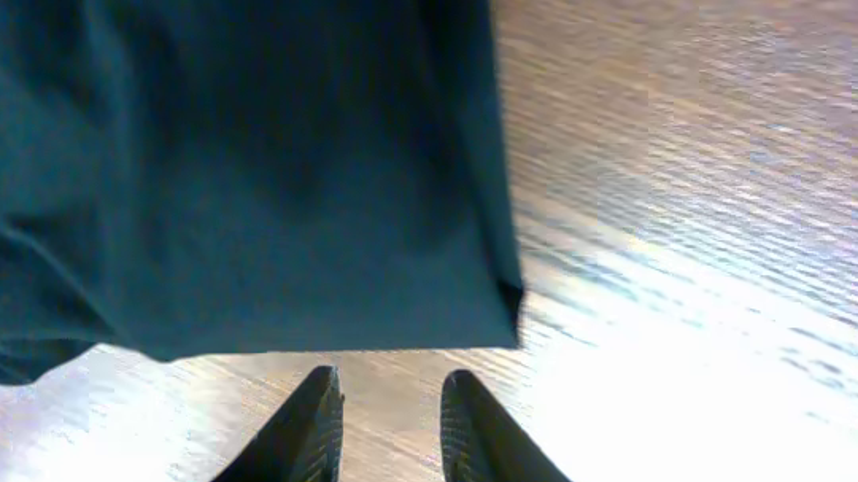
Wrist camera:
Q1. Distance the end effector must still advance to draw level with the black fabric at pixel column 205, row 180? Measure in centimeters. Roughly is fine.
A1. Something like 6 cm.

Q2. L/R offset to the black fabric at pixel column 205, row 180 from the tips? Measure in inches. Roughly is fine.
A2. I'd say 2 in left.

